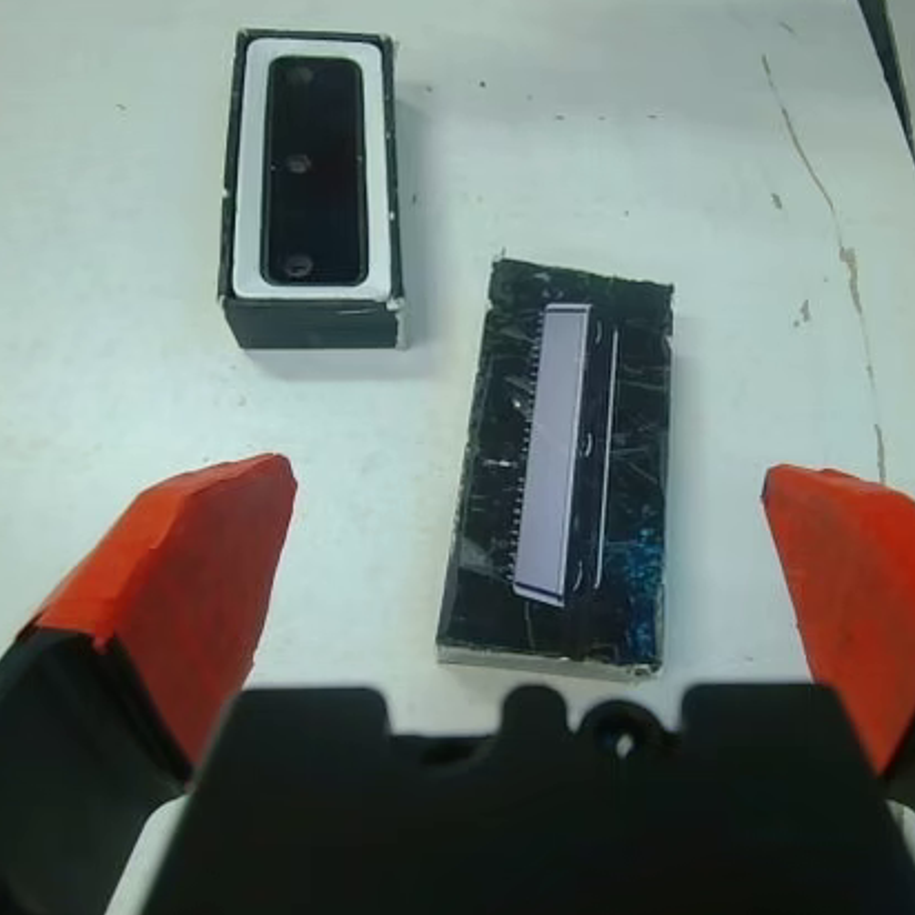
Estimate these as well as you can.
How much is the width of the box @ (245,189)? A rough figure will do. I'd say 5 cm.
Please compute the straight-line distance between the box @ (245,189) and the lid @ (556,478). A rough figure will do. The distance is about 12 cm.
